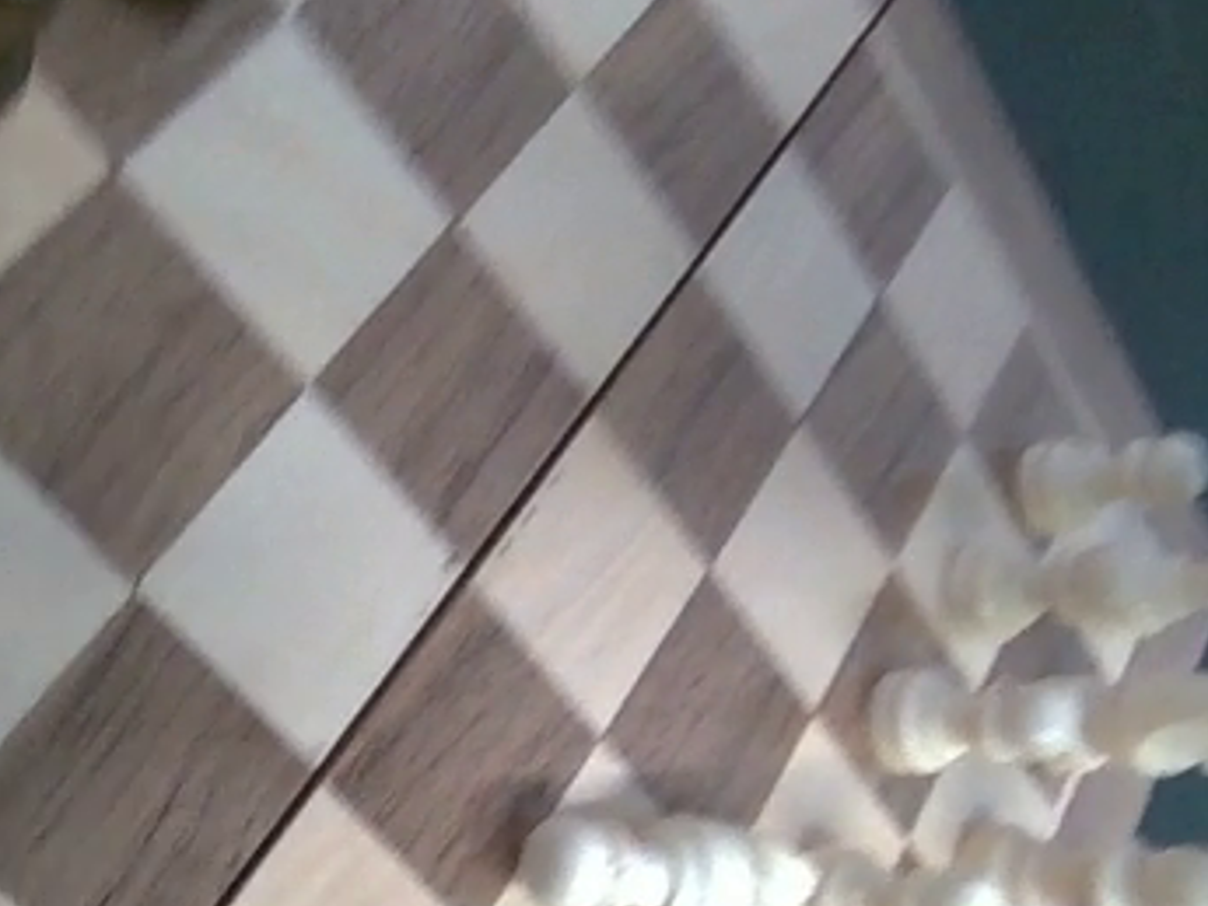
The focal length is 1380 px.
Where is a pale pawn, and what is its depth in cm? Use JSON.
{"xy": [1073, 480], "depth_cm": 22.8}
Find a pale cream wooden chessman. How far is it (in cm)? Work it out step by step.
Location: (1181, 718)
Edges: (1085, 676), (1085, 767)
Apparent size = 767 − 676 = 91 px
Real size ≈ 1.5 cm
Depth = focal length × real size ÷ apparent size = 1380 × 1.5 ÷ 91 = 22.7 cm
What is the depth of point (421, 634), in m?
0.16
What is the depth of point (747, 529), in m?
0.19
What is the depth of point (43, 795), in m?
0.13
